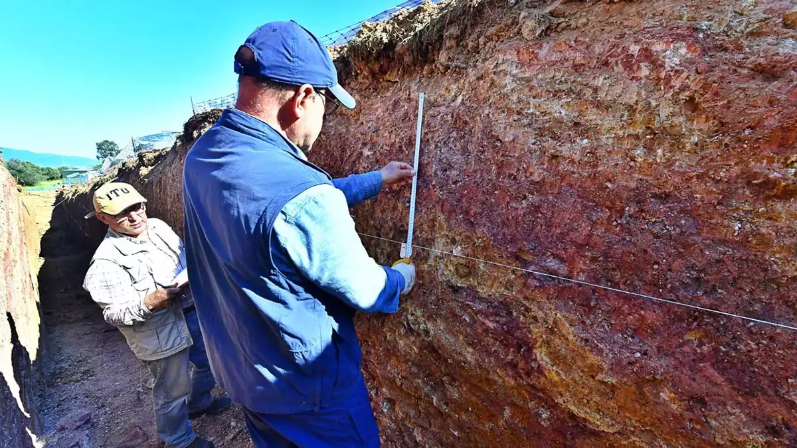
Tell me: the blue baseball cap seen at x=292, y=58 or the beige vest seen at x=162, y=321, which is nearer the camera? blue baseball cap
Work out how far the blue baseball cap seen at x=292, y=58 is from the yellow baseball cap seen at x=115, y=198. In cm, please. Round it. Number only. 112
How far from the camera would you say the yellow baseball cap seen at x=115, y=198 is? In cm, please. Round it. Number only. 161
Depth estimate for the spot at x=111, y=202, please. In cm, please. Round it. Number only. 159
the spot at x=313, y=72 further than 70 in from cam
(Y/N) N
